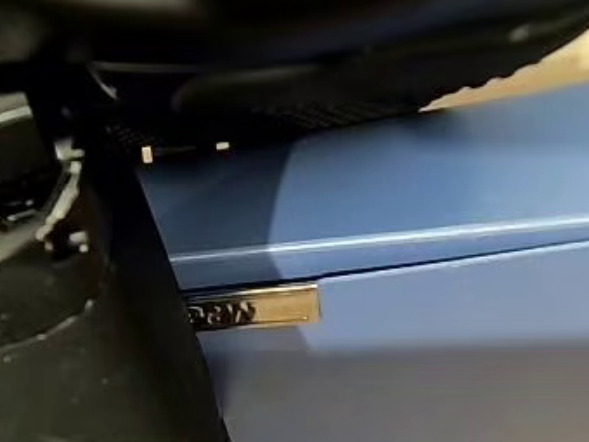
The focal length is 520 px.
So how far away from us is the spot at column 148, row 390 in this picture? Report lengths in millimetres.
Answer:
65 mm.
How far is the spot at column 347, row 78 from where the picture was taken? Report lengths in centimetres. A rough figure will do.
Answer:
7 cm.
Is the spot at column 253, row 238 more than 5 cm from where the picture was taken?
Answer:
Yes.
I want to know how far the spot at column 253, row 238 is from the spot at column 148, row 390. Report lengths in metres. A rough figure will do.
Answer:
0.03 m.
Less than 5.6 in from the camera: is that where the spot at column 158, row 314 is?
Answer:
Yes.
